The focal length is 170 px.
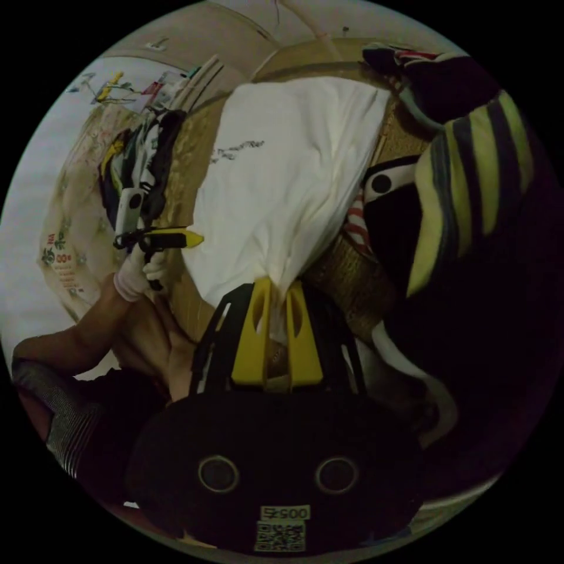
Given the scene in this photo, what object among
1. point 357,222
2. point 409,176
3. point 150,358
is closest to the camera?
point 409,176

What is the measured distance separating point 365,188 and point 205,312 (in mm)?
474

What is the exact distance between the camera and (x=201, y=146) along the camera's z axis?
0.41m

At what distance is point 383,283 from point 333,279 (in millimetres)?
80

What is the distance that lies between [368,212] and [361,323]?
162 mm

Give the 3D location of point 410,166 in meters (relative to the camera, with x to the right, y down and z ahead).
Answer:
(0.142, -0.135, 0.123)

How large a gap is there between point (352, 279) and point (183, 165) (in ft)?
2.42

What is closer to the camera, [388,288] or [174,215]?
[388,288]

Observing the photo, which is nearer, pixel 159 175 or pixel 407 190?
pixel 407 190

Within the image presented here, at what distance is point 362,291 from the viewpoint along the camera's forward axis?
0.24 meters

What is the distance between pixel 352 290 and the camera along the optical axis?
0.807 ft

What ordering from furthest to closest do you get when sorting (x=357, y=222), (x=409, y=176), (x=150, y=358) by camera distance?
1. (x=150, y=358)
2. (x=357, y=222)
3. (x=409, y=176)

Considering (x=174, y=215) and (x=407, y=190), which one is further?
(x=174, y=215)

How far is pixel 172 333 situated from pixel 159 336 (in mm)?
51

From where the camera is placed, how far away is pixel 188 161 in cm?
46.5

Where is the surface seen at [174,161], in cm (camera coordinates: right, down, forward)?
(-51.1, -58.7, 54.5)

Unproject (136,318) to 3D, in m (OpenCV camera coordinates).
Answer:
(-0.559, 0.120, 0.472)

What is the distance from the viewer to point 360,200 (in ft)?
0.63

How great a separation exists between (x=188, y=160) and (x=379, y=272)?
73.3 centimetres

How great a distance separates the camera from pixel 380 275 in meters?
0.22

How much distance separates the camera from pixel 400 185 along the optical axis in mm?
134

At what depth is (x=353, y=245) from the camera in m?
0.23

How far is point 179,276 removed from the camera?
0.52m
